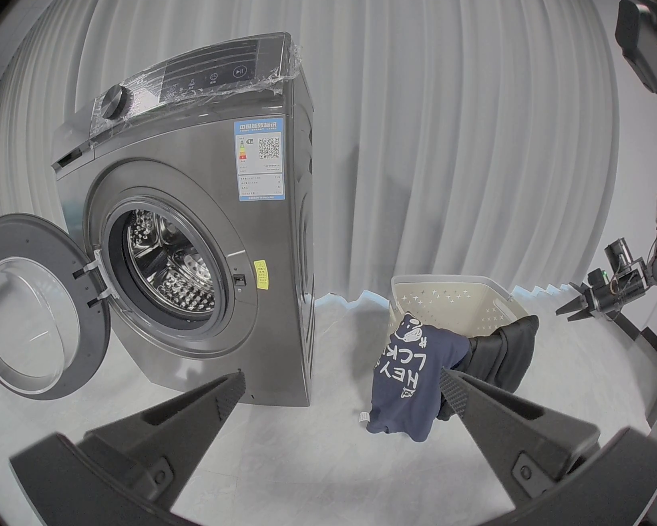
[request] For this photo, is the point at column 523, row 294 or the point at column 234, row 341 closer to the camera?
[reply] point at column 234, row 341
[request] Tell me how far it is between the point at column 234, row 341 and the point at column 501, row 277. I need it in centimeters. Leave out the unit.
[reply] 140.9
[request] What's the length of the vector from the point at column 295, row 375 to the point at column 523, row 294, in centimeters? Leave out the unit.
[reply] 152.7
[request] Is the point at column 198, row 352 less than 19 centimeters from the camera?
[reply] no
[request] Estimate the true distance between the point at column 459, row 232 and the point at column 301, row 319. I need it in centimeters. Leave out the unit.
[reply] 91.8
